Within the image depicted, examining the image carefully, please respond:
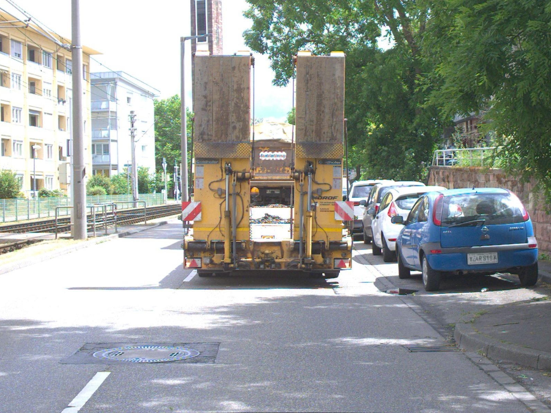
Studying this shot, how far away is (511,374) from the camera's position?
957cm

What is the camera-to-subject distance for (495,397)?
8.53 meters

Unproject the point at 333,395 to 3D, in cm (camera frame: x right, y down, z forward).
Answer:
(43, 138, 865)

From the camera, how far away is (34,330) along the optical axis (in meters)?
12.5

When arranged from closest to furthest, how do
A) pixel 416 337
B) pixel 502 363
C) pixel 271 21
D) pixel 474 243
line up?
1. pixel 502 363
2. pixel 416 337
3. pixel 474 243
4. pixel 271 21

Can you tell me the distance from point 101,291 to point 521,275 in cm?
606

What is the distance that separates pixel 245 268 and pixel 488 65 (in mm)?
8331

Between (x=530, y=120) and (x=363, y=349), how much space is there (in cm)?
276

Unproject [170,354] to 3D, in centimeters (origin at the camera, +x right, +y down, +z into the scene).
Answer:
(-94, 133, 1067)

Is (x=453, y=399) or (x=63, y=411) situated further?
(x=453, y=399)

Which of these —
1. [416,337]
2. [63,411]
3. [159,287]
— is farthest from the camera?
[159,287]

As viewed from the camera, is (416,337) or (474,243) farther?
(474,243)

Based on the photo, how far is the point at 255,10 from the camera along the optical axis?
156ft

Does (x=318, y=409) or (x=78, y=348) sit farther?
(x=78, y=348)

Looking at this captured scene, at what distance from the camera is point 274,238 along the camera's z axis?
698 inches

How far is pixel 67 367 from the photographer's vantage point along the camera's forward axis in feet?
32.6

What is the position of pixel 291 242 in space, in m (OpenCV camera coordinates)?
(0.24, 0.53, 17.44)

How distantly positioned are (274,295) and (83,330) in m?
4.65

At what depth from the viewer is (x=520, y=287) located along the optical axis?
56.1 ft

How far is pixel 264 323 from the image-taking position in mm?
13299

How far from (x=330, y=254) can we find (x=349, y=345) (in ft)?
19.9

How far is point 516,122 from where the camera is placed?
1065 centimetres

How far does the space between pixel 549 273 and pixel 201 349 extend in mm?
8288
